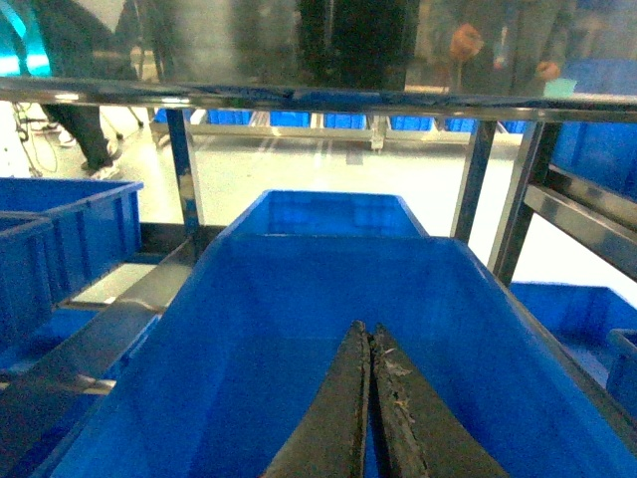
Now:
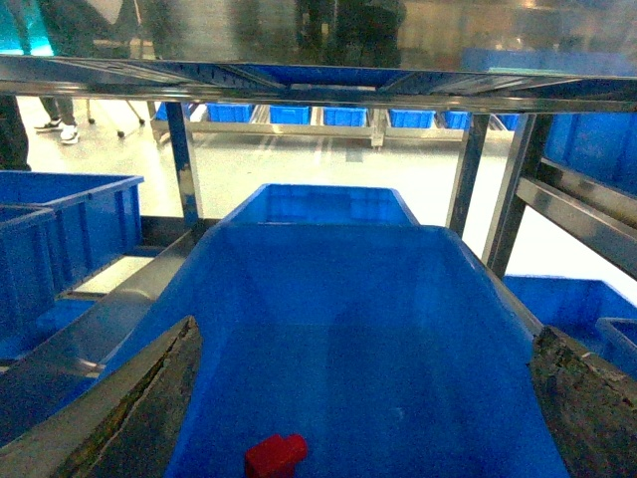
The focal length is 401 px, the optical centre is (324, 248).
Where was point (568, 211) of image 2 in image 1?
[577, 219]
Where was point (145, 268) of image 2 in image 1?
[147, 277]
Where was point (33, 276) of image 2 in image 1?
[30, 288]
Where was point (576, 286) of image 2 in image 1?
[582, 293]
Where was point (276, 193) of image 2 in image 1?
[278, 200]
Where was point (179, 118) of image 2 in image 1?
[179, 121]
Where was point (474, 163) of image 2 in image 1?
[480, 169]
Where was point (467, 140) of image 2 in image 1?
[473, 147]
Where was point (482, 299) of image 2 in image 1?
[499, 317]
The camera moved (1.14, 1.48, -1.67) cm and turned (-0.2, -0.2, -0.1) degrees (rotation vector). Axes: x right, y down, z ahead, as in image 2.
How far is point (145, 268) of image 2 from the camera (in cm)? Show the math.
Match in image 1: (147, 277)
Lens distortion: small
Corrected for the turn = (147, 277) rotated by (0.2, 0.2, 0.1) degrees = (149, 275)
Parallax in y = 275 - 268 = 7 px, too small to triangulate
Depth ≈ 73.9 cm
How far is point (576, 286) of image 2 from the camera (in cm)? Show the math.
Match in image 1: (582, 293)
Lens distortion: small
Corrected for the turn = (582, 293) rotated by (0.2, 0.2, 0.1) degrees = (584, 292)
Parallax in x = 584 - 576 = 8 px, too small to triangulate
Depth ≈ 116.4 cm
